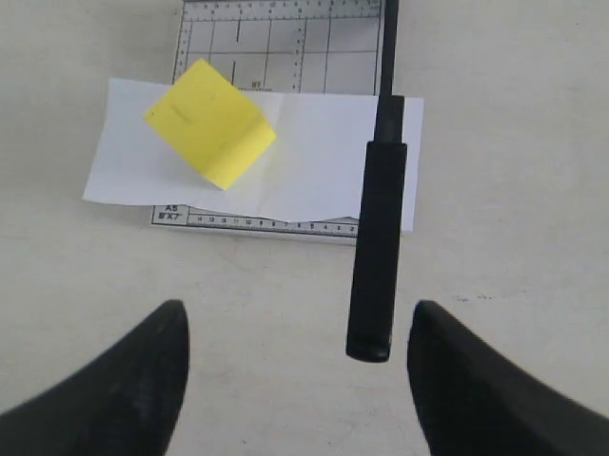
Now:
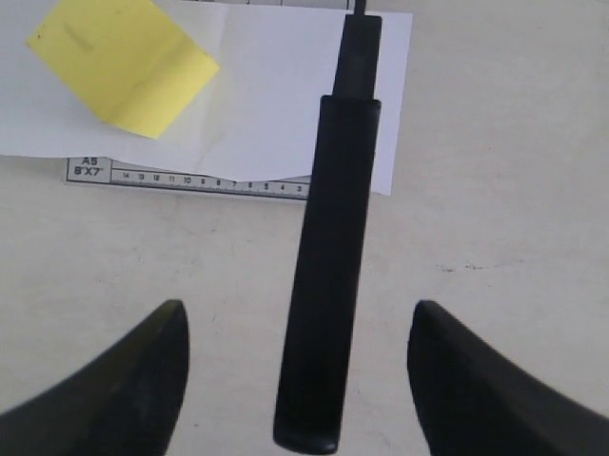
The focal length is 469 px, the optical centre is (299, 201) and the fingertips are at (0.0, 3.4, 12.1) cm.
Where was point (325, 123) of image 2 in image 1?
[370, 158]
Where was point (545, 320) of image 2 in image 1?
[550, 342]
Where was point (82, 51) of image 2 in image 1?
[184, 124]
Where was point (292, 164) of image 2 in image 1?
[334, 206]
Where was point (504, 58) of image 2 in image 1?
[499, 132]
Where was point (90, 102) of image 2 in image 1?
[189, 157]
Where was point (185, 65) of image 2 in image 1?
[256, 133]
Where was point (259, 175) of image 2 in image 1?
[306, 217]
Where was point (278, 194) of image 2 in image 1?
[322, 232]
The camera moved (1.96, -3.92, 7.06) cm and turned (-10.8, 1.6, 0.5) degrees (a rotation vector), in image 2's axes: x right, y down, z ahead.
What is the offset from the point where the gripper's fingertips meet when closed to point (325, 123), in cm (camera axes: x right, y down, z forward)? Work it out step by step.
In image 1: (370, 158)
Lens distortion: small
With the camera's turn undone = (370, 158) rotated by (10.8, -1.6, -0.5) degrees = (358, 66)
Disparity in y = 66 - 123 = -57 px
Pixels from centre = 66 - 201 = -135 px
Depth = (focal length * move down - pixels from centre * move ahead) / disparity = (469 * (-3.92) - (-135) * 7.06) / (-57) = (-1838.48 - (-953.1)) / (-57) = -885.38 / (-57) = 15.5 cm
Right of the camera = (x - centre x) * depth / focal length = (325 - 299) * 15.5 / 469 = 0.9 cm
Down from the camera = (y - centre y) * depth / focal length = (123 - 201) * 15.5 / 469 = -2.6 cm
From the fingertips = (right, down, depth) - fingertips = (0.9, -2.6, 15.5) - (0.0, 3.4, 12.1) = (0.9, -6.0, 3.4) cm
Would closing now pinch that exact spot? no
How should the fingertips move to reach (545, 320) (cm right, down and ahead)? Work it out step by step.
In image 1: (550, 342)
Lens distortion: small
With the camera's turn undone = (550, 342) rotated by (10.8, -1.6, -0.5) degrees = (525, 246)
Disparity in y = 246 - 320 = -74 px
Pixels from centre = 246 - 201 = 45 px
Depth = (focal length * move down - pixels from centre * move ahead) / disparity = (469 * (-3.92) - 45 * 7.06) / (-74) = (-1838.48 - 317.7) / (-74) = -2156.18 / (-74) = 29.1 cm
Right of the camera: about 15.0 cm
Down from the camera: about 7.3 cm
From the fingertips = (right, down, depth) - fingertips = (15.0, 7.3, 29.1) - (0.0, 3.4, 12.1) = (15.0, 3.9, 17.0) cm
Would closing now pinch that exact spot? no
